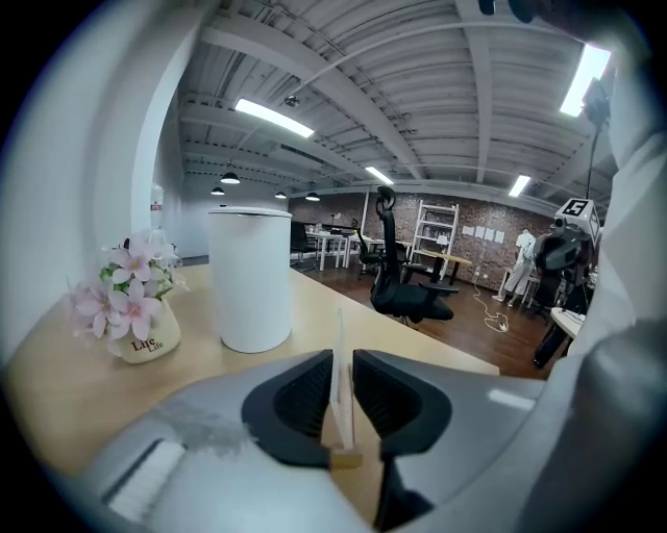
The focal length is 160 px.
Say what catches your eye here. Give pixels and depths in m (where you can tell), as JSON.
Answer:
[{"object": "holder", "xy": [341, 458]}, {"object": "jug", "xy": [250, 278], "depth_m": 0.195}, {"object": "card", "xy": [339, 358]}]

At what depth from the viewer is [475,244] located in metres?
3.193

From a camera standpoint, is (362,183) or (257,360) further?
(362,183)

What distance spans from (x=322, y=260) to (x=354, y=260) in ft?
4.968

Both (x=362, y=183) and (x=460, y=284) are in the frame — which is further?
(x=362, y=183)

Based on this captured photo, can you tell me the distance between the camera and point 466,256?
3.389m

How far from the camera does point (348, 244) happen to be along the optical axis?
139.60 inches

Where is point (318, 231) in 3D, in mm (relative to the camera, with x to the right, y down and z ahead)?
(-405, -798, 3226)

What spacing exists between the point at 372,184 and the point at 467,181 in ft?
8.832

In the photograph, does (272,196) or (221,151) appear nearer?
(221,151)

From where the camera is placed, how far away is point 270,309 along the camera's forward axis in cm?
22.6

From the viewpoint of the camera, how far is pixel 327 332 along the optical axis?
0.311 meters

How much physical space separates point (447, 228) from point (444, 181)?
3.931ft

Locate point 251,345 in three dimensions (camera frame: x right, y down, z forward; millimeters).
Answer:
(-136, 120, 217)

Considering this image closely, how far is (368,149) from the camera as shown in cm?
303.0

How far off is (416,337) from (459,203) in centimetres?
461.0

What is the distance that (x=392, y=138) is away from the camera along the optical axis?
85.78 inches

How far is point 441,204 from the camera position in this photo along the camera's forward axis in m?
3.603
